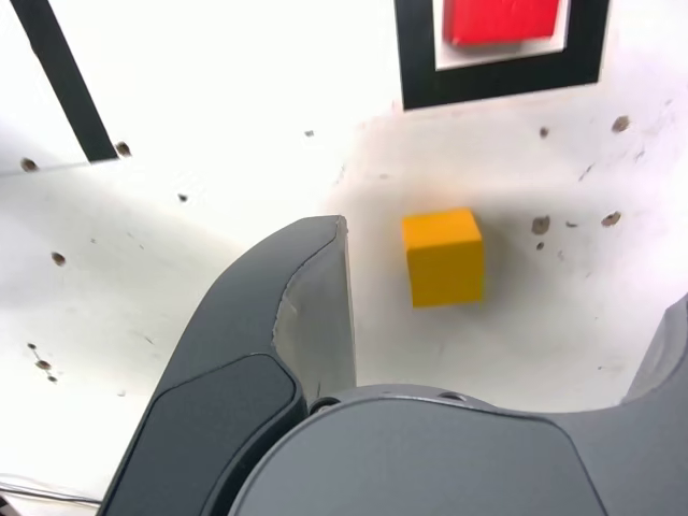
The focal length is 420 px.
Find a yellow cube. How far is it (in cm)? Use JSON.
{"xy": [443, 242], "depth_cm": 21.3}
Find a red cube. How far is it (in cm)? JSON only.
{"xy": [474, 22], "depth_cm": 16.4}
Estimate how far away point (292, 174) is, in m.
0.245
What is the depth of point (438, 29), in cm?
20.2
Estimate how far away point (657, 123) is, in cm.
21.6
